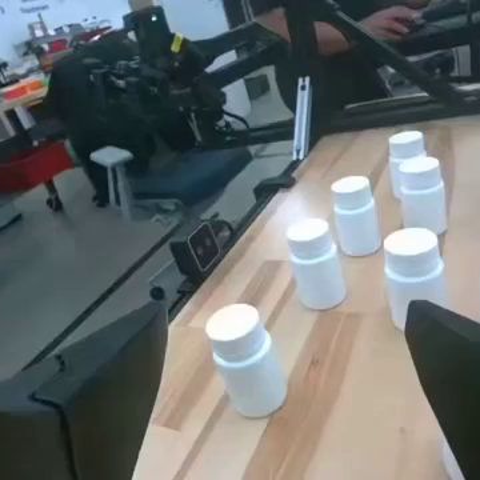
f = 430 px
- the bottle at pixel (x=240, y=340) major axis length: 7.7 cm
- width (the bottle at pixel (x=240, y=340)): 3.7 cm
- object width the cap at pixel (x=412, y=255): 3.4 cm
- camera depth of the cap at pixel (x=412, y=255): 28.3 cm
